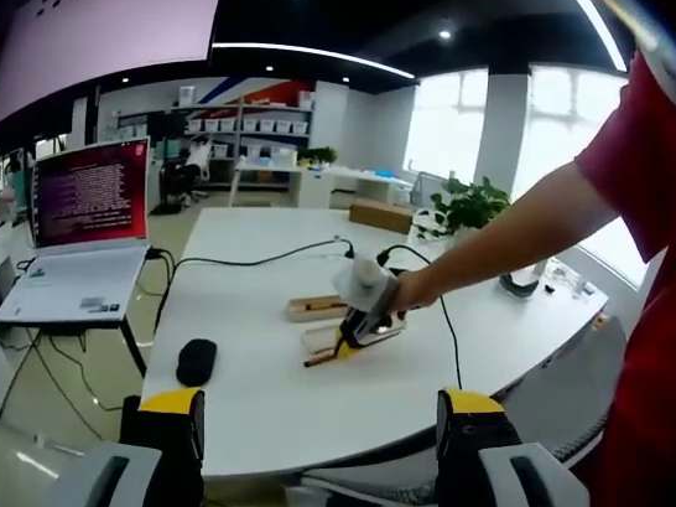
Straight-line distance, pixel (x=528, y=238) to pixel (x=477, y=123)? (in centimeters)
I get 375.8 centimeters.
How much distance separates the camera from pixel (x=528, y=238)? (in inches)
About 10.0 inches.
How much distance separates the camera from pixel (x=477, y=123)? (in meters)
Estimated at 3.014 meters.
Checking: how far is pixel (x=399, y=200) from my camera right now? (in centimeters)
Roughly 368.2 centimeters.
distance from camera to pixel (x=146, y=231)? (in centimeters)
I'd estimate 45.7 centimeters.
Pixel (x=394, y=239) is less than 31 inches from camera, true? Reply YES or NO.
NO
